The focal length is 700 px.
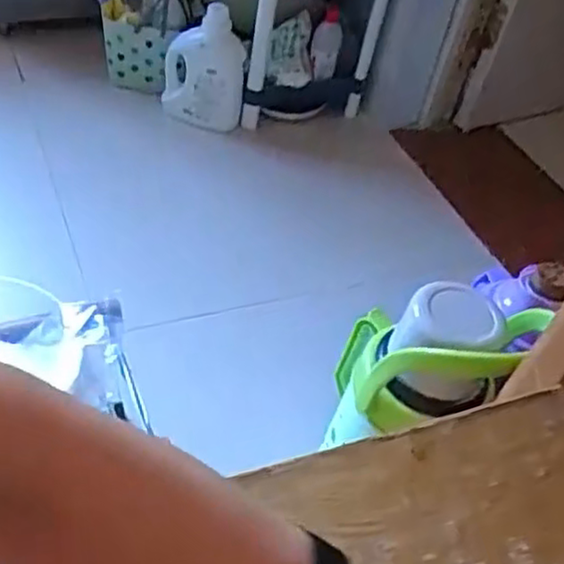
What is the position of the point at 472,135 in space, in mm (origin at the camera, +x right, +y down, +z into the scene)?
(475, -369, 1834)

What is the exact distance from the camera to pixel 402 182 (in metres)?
1.962

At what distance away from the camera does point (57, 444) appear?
0.237 meters

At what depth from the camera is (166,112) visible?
1.708 metres

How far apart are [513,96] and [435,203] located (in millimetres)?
333

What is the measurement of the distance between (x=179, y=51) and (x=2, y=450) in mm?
1454

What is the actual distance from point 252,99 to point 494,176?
0.692m

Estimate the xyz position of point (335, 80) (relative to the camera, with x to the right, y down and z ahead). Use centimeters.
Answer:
(12.3, -47.6, 169.3)

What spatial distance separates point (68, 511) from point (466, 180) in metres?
1.802

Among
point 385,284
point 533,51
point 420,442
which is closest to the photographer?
point 420,442

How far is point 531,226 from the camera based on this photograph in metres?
1.995

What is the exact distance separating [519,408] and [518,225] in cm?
156.3

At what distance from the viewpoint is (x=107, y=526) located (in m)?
0.251

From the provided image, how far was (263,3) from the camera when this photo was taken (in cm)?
148.0

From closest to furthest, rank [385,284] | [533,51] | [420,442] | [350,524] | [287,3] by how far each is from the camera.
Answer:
[350,524] → [420,442] → [287,3] → [533,51] → [385,284]

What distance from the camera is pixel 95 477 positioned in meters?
0.244

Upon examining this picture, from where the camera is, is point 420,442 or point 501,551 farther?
point 420,442

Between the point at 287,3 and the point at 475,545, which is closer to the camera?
the point at 475,545

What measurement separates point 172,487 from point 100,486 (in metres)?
0.027

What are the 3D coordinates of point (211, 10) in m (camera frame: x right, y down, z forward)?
(-0.148, -0.569, 1.474)

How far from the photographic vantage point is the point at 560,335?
1.838ft

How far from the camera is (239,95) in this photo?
162.9 cm
